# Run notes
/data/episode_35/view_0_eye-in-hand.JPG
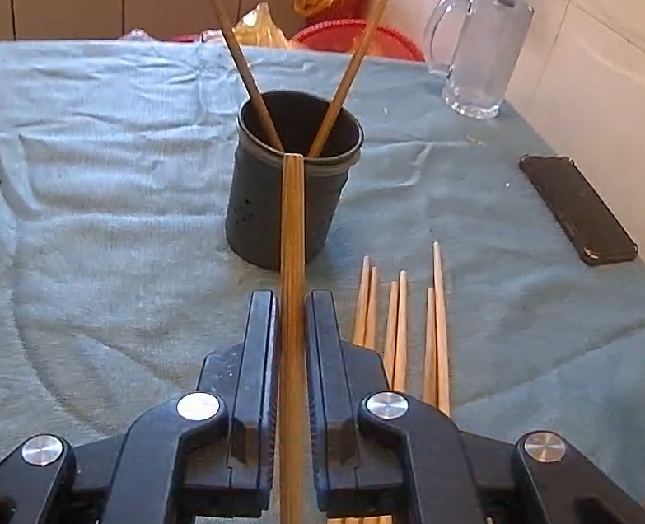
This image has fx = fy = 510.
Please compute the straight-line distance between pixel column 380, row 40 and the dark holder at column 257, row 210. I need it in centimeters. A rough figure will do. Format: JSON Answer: {"value_cm": 82}
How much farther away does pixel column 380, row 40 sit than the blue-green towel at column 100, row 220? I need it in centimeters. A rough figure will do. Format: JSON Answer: {"value_cm": 65}
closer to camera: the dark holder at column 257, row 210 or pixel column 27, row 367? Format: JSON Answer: {"value": "pixel column 27, row 367"}
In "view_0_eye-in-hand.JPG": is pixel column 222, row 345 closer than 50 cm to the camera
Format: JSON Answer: {"value": true}
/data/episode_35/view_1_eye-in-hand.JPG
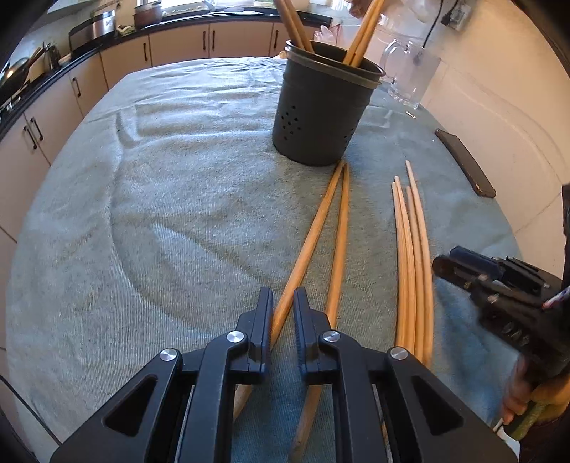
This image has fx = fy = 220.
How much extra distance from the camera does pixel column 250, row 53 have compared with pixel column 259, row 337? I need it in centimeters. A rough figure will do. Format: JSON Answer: {"value_cm": 87}
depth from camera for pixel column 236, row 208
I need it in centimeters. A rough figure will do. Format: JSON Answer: {"value_cm": 16}
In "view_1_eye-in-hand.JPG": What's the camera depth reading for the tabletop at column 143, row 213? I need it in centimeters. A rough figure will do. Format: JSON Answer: {"value_cm": 14}
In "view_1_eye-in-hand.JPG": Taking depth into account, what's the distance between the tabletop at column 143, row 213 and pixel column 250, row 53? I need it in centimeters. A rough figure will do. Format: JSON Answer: {"value_cm": 135}
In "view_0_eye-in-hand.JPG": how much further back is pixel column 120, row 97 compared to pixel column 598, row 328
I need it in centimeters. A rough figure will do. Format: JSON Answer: {"value_cm": 9}
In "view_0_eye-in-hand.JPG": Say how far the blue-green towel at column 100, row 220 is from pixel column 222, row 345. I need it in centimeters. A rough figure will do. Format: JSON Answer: {"value_cm": 14}
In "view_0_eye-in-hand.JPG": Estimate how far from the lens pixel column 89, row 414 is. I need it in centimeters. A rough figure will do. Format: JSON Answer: {"value_cm": 25}
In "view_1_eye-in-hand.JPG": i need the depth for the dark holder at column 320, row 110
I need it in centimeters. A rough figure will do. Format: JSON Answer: {"value_cm": 14}
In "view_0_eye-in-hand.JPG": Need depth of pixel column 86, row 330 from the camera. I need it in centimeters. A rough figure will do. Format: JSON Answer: {"value_cm": 28}
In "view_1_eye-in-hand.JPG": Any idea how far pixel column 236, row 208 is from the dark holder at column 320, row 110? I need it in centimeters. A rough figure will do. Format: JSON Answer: {"value_cm": 10}
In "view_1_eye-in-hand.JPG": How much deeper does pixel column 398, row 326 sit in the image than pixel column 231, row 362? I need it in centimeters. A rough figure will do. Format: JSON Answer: {"value_cm": 6}
